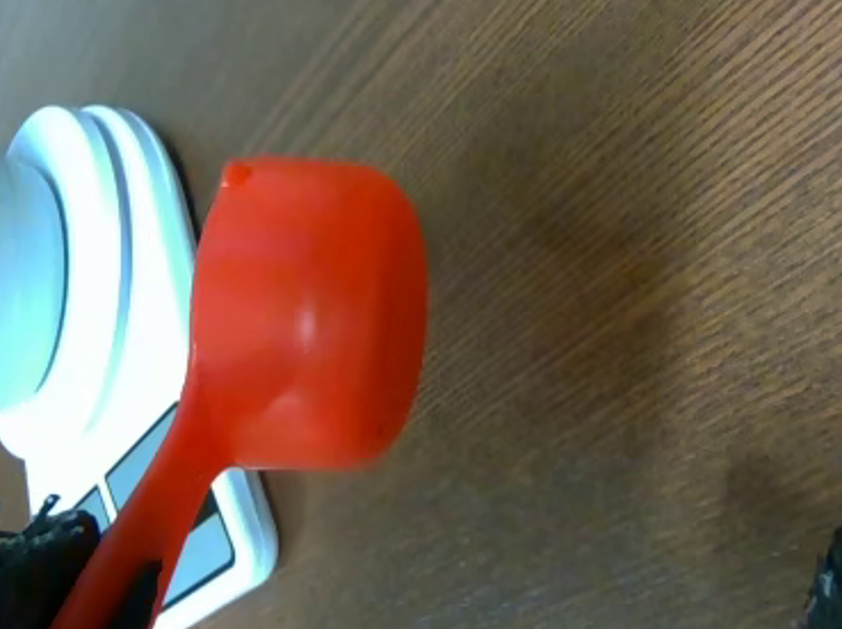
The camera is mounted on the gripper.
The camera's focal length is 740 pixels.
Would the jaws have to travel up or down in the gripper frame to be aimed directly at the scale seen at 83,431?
Down

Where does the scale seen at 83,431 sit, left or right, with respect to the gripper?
Left

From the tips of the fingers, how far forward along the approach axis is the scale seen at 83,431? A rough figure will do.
Roughly 16 cm

